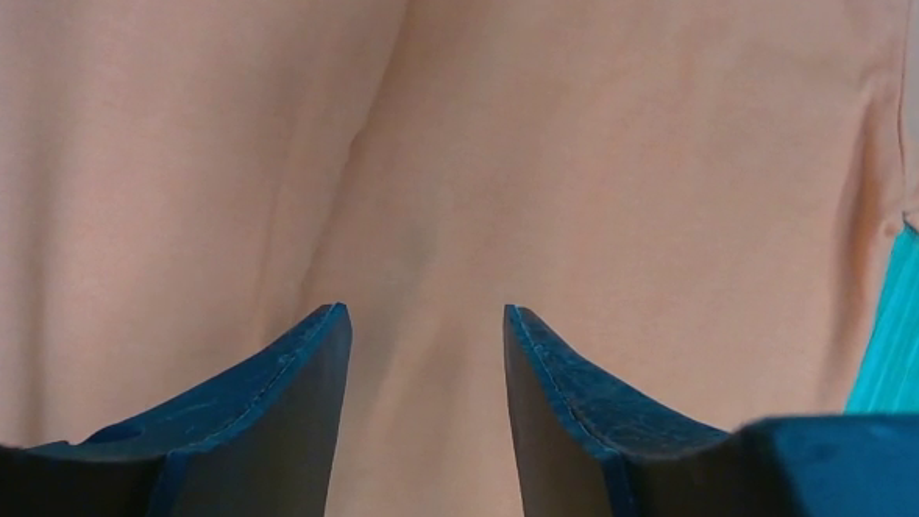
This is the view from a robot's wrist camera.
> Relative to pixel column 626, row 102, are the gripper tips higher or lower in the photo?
lower
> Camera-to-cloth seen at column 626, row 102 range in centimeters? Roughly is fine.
approximately 21 cm
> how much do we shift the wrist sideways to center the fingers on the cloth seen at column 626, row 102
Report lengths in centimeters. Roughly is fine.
right: 7 cm
